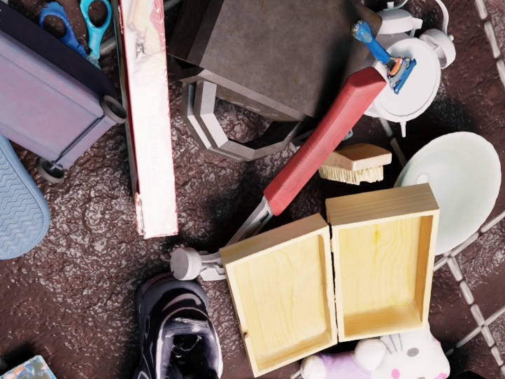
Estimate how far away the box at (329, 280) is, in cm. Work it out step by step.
Edge pixels: (230, 294), (437, 233)
True size ≈ 26.6 cm
Size in the image = sqrt((437 - 230)^2 + (294 - 233)^2) = 216 px
Focal length ≈ 640 px
Depth = focal length * true size / size in the image = 640 * 26.6 / 216 = 78.8 cm
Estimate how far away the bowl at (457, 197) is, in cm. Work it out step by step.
Edge pixels: (395, 187), (480, 135)
True size ≈ 12.9 cm
Size in the image = sqrt((480 - 395)^2 + (187 - 135)^2) = 100 px
Depth = focal length * true size / size in the image = 640 * 12.9 / 100 = 82.6 cm
